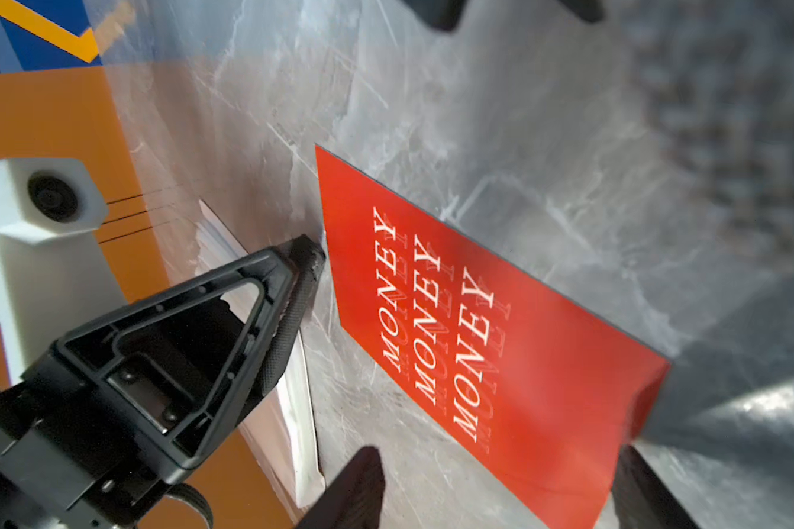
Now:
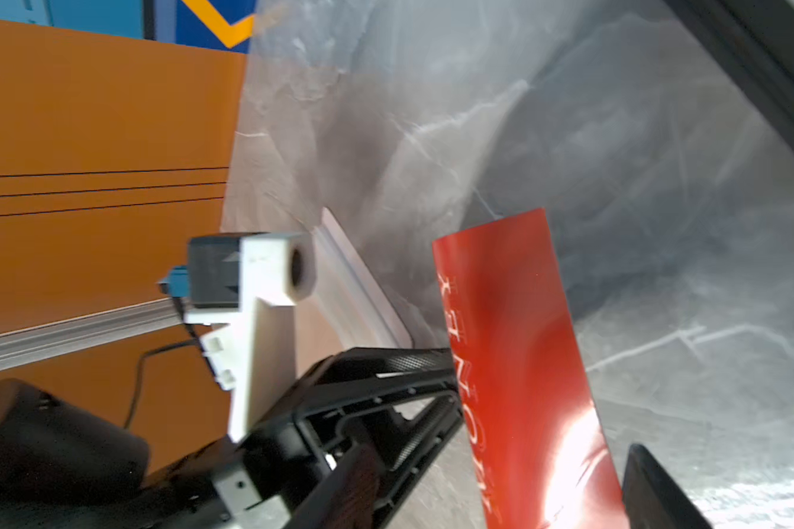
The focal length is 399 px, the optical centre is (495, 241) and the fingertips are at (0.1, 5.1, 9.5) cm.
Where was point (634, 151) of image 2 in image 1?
[344, 8]
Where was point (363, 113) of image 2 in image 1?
[181, 82]
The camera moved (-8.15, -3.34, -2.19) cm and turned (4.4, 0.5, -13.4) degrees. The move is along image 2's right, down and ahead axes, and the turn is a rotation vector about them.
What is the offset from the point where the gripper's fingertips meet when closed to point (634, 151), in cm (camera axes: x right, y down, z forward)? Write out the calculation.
Same point in image 1: (344, 8)
Lens distortion: small
With the camera's turn undone = (344, 8) rotated by (-4.4, -0.5, 13.4) degrees = (399, 19)
Disparity in x = 399 - 634 = -235 px
Pixels from centre = 399 - 495 = -96 px
Depth = (focal length · move right - pixels from centre · move ahead) / disparity = (399 · (-8.15) - (-96) · (-2.19)) / (-235) = (-3251.85 - 210.24) / (-235) = -3462.09 / (-235) = 14.7 cm
Right of the camera ≈ 5.1 cm
Down from the camera ≈ -3.1 cm
Offset = (right, down, depth) - fingertips = (5.1, -3.1, 14.7) - (0.1, 5.1, 9.5) = (5.0, -8.2, 5.2) cm
Is that point where the fingertips would close? no
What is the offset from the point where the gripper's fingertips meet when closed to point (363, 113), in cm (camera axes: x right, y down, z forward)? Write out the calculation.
Same point in image 1: (181, 82)
Lens distortion: small
With the camera's turn undone = (181, 82) rotated by (-4.4, -0.5, 13.4) degrees = (227, 49)
Disparity in x = 227 - 363 = -136 px
Pixels from centre = 227 - 495 = -268 px
Depth = (focal length · move right - pixels from centre · move ahead) / disparity = (399 · (-8.15) - (-268) · (-2.19)) / (-136) = (-3251.85 - 586.92) / (-136) = -3838.77 / (-136) = 28.2 cm
Right of the camera ≈ -9.4 cm
Down from the camera ≈ -8.4 cm
Offset = (right, down, depth) - fingertips = (-9.4, -8.4, 28.2) - (0.1, 5.1, 9.5) = (-9.5, -13.5, 18.7) cm
Is that point where the fingertips would close? no
